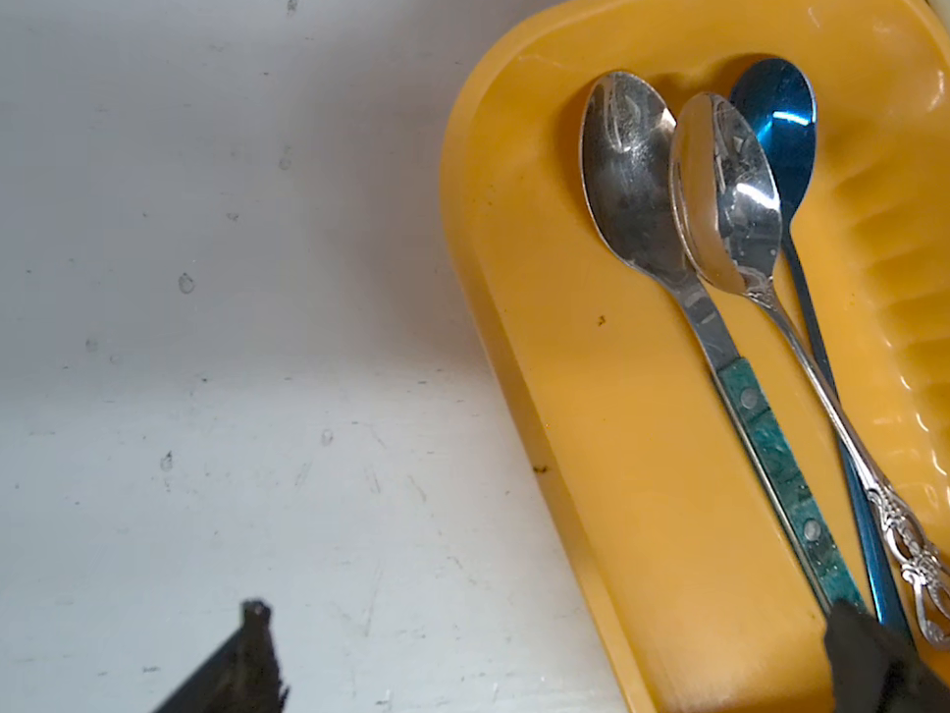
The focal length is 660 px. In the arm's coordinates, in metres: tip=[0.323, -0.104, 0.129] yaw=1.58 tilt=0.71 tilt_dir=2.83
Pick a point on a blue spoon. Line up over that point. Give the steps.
Blue spoon: pixel (770, 93)
Where the gripper would land: (453, 518)
Offset right in the picture ≈ 0.097 m
Offset up in the picture ≈ 0.127 m
Picture right, in the arm's axes = (cos(yaw), sin(yaw)) = (cos(1.58), sin(1.58)) = (-0.009, 1.000)
Picture up, in the arm's axes = (-sin(yaw), cos(yaw)) = (-1.000, -0.009)
Move = offset right * picture right + offset up * picture up = 0.097 * (-0.009, 1.000) + 0.127 * (-1.000, -0.009) = (-0.128, 0.096) m
New position = tip + move = (0.323, -0.104) + (-0.128, 0.096) = (0.195, -0.008) m
Length of the move = sqrt((-0.128)^2 + 0.096^2) = 0.160 m
Lined up before the move (within 0.02 m)? 0.160 >= 0.02, so no
